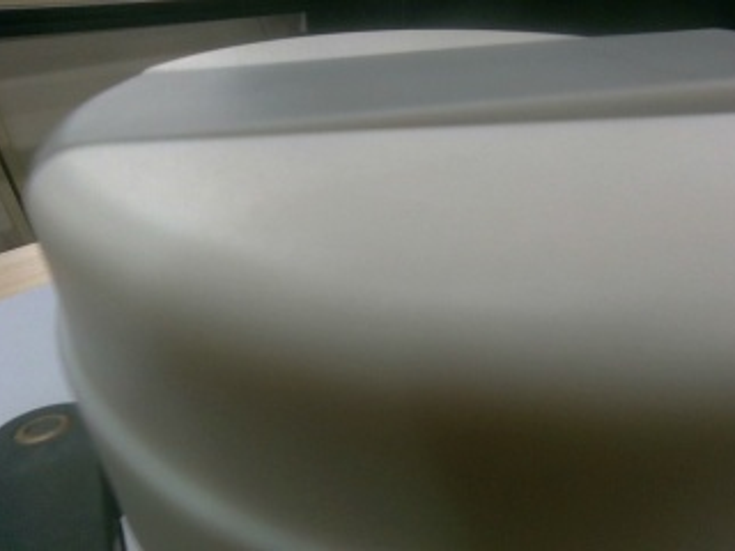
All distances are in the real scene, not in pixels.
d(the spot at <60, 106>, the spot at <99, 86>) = 0.10 m.
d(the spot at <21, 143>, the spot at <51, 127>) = 0.07 m.
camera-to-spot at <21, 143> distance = 1.20 m.
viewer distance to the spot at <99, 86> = 1.27 m.
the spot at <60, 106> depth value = 1.23 m.
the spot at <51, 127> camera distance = 1.23 m.
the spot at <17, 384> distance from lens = 0.22 m.
